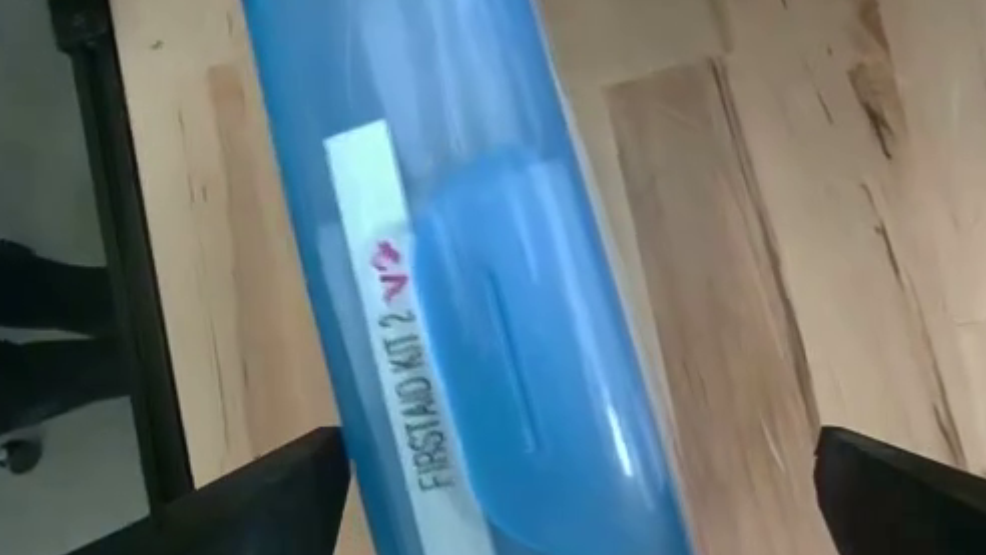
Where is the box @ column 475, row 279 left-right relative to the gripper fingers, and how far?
left 1.7 centimeters
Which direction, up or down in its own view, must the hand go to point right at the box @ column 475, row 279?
up
